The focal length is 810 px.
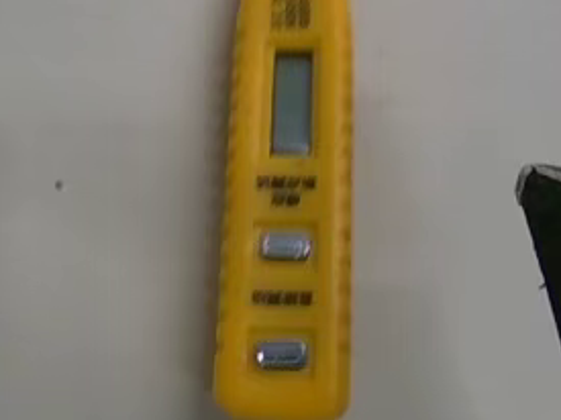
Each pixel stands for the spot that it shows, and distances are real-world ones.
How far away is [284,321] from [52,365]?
0.032 meters

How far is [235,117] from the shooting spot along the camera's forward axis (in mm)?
115

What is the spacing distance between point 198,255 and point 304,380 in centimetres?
2.4

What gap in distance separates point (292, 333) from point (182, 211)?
0.080 ft

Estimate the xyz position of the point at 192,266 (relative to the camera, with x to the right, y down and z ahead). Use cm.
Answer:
(-1.3, 0.8, 11.3)

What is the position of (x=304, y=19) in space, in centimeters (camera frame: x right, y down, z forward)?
(0.3, -2.8, 11.7)

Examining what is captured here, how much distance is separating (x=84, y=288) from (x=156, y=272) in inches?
0.40

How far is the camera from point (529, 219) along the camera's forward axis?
0.099 m

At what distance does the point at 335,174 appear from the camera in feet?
0.363

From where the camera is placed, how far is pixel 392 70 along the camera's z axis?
123mm

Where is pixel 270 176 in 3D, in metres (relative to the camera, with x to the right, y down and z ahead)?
(-0.002, -0.005, 0.110)

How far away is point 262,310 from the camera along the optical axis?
105 mm

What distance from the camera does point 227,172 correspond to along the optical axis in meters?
0.114

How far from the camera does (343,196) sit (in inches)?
4.35

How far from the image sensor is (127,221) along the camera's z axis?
0.372 ft

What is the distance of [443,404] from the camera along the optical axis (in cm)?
10.8

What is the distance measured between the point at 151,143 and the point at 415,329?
1.80 inches

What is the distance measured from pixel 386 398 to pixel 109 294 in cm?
4.0
